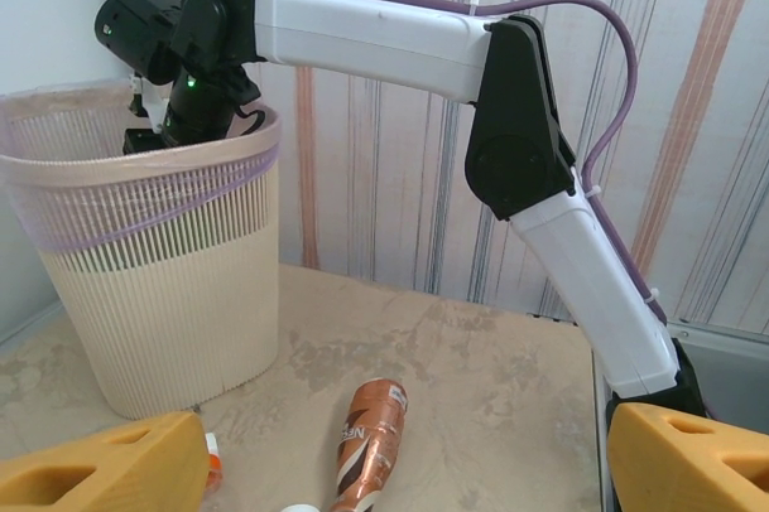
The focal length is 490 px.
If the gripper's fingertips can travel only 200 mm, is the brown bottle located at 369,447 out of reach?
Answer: Yes
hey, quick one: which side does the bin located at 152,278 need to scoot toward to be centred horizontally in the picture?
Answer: right
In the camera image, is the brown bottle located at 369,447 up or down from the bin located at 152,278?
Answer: down
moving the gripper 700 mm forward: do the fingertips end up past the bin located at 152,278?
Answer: Yes
